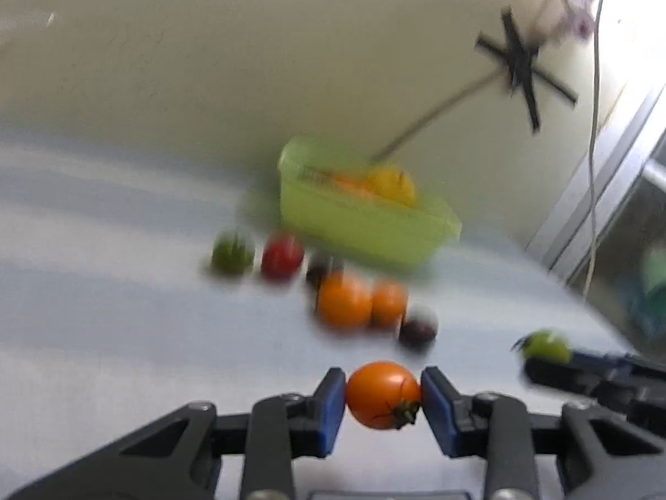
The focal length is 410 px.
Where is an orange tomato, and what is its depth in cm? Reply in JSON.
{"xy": [383, 395], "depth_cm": 14.3}
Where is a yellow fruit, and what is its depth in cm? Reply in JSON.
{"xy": [391, 181], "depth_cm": 42.9}
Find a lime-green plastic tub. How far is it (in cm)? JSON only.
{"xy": [363, 228], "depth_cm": 34.2}
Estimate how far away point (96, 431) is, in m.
0.129
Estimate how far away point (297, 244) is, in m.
0.275
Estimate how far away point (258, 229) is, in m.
0.328
